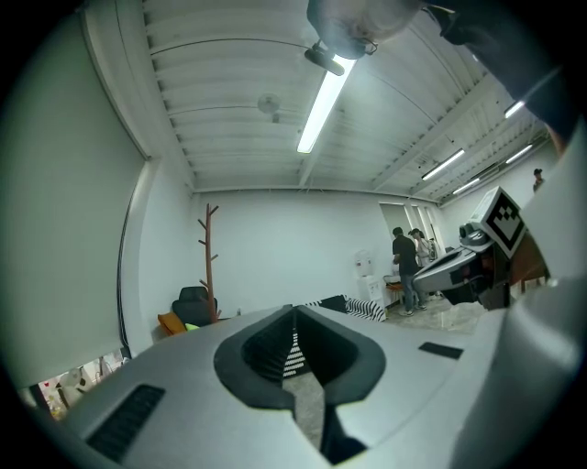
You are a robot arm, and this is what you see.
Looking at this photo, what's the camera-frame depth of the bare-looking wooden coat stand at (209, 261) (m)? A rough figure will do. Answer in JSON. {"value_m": 0.9}
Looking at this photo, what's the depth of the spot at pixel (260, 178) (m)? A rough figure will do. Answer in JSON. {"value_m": 2.5}
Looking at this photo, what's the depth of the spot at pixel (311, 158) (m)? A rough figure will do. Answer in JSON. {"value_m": 2.0}
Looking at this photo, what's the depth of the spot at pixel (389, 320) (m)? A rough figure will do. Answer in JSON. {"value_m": 2.0}
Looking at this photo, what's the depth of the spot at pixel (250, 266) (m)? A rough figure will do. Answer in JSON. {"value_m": 2.2}
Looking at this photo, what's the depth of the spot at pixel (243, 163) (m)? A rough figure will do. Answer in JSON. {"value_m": 2.1}
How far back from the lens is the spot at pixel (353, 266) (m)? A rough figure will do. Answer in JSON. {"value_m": 2.6}
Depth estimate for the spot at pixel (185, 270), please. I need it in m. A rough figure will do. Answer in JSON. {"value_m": 1.8}
